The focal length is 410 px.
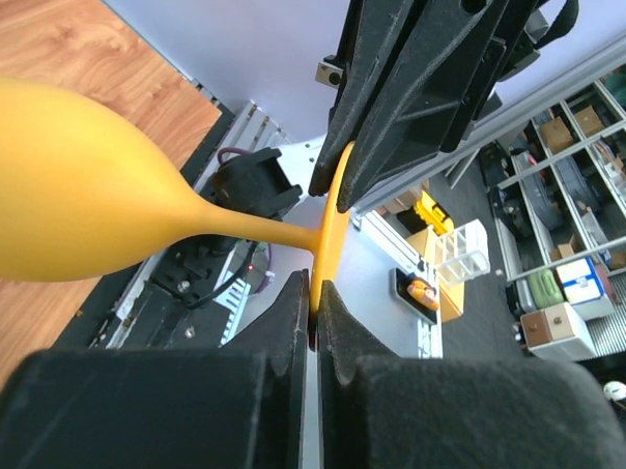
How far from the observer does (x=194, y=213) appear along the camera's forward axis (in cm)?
15.1

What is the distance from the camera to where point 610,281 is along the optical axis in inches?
148.53

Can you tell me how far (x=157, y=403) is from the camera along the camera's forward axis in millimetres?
32

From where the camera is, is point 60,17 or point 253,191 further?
point 60,17

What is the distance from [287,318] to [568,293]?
4.344 metres

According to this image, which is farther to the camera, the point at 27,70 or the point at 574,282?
the point at 574,282

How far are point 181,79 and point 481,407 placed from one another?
2.199 feet

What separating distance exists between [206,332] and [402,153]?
357mm

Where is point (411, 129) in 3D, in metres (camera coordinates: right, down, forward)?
(0.042, -0.044, 0.170)

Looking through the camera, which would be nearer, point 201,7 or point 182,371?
point 182,371

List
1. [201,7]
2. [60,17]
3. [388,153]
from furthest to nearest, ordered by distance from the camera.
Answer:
[201,7] → [60,17] → [388,153]

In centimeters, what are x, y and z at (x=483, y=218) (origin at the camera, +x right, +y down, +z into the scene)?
(186.4, -17.0, 440.1)

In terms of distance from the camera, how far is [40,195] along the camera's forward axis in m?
0.125

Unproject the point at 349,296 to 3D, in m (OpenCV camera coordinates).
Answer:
(0.061, 0.103, 0.675)

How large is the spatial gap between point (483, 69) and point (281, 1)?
534mm

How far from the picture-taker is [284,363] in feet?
0.232

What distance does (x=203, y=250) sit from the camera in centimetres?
48.6

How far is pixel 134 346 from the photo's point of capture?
39.1 cm

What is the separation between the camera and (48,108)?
0.425ft

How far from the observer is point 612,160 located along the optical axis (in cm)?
400.3

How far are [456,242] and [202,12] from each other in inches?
70.85

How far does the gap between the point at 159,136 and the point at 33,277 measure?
42.8 cm

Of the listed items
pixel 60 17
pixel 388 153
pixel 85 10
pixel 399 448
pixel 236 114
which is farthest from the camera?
pixel 236 114
